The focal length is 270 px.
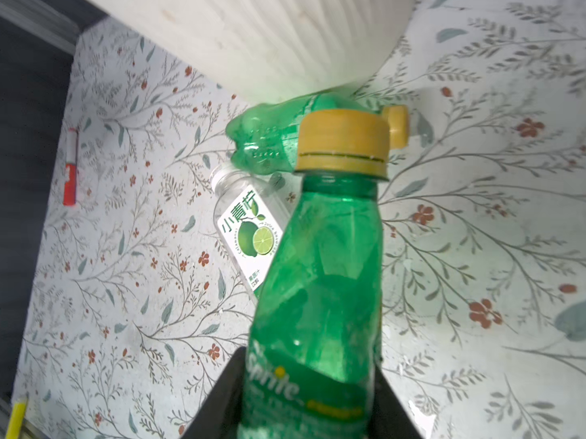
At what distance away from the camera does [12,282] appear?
580mm

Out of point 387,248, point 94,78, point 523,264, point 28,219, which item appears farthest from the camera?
point 28,219

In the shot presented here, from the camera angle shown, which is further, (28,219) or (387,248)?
(28,219)

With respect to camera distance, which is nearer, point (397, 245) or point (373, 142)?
point (373, 142)

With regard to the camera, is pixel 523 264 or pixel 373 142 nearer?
pixel 373 142

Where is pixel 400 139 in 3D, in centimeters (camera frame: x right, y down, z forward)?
(7.8, -5.4, 19.1)

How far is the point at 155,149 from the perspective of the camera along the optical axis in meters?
0.408

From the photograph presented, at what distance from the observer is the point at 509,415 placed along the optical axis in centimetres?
17.3

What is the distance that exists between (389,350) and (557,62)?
0.757 feet

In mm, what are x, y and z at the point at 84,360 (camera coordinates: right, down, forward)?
(-310, 197, 428)

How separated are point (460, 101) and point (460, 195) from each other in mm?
71

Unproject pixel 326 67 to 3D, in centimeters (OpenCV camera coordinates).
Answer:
(2.7, -11.3, 21.0)

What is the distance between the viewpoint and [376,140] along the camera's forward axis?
0.080 metres

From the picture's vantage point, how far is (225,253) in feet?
1.027

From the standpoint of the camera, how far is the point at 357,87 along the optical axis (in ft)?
0.814

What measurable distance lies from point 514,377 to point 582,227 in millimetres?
100

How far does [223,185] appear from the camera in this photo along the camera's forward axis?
0.268 metres

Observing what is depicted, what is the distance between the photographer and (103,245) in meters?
0.444

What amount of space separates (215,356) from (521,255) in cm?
29.2

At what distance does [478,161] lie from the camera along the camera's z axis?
0.197 metres

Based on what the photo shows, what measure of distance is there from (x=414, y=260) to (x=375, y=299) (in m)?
0.156

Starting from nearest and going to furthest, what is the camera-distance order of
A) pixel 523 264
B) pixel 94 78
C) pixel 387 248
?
pixel 523 264 → pixel 387 248 → pixel 94 78

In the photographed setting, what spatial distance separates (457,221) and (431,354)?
9.4 centimetres
